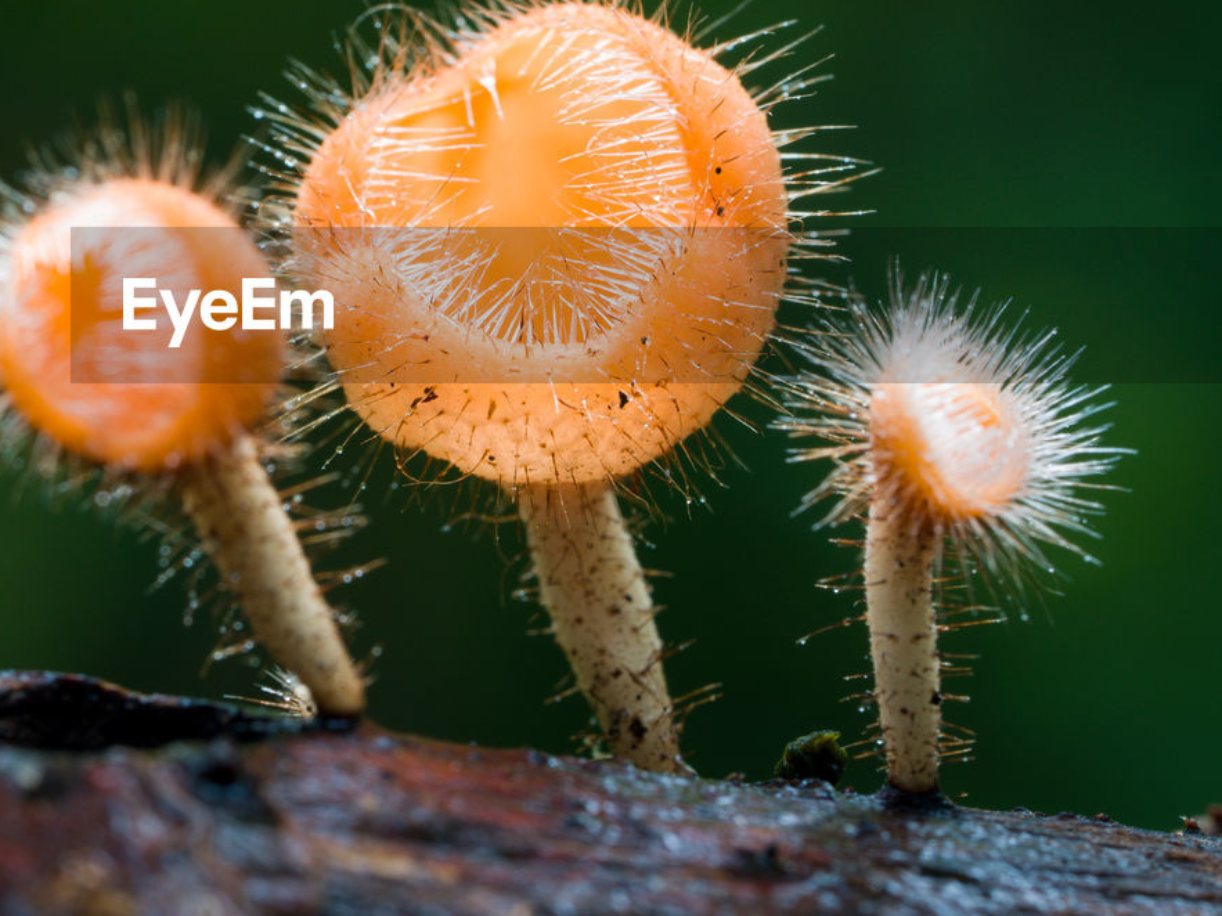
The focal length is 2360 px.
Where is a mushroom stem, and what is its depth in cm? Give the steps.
Location: (905, 646)
Edges: (880, 501), (916, 792)
Size in the image = sqrt((916 - 880)^2 + (792 - 501)^2) = 293 px
Real size: about 1.1 cm
Depth = focal length * real size / size in the image = 2360 * 1.1 / 293 = 8.9 cm
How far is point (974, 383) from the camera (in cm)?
8.9
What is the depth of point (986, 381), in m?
0.089
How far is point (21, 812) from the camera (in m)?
0.073
